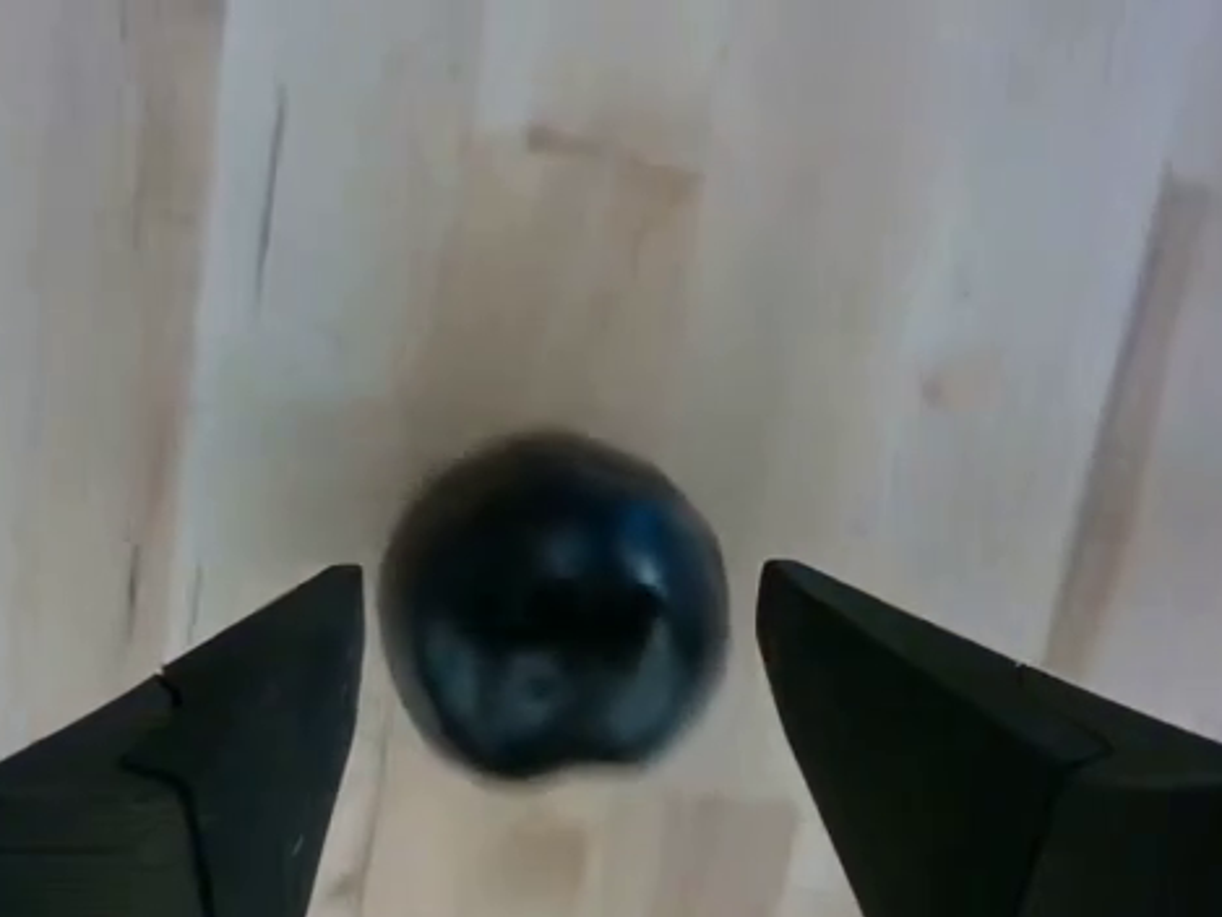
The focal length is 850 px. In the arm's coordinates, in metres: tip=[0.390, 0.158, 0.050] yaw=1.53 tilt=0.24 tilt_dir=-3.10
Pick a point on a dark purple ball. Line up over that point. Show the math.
Dark purple ball: pixel (556, 605)
Going straight down, the gripper lands at: (573, 579)
Error right in the image ≈ -0.002 m
Error up in the image ≈ -0.003 m
Image right, in the arm's axes = (cos(yaw), sin(yaw)) = (cos(1.53), sin(1.53)) = (0.041, 0.999)
Image up, in the arm's axes = (-sin(yaw), cos(yaw)) = (-0.999, 0.041)
Move = error right × image right + error up × image up = -0.002 × (0.041, 0.999) + (-0.003) × (-0.999, 0.041) = (0.003, -0.002) m
Goal = tip + move = (0.390, 0.158) + (0.003, -0.002) = (0.393, 0.156) m
Length of the move = √(0.003² + (-0.002)²) = 0.004 m
Lined up before moving (within 0.02 m)? 0.004 < 0.02, so yes
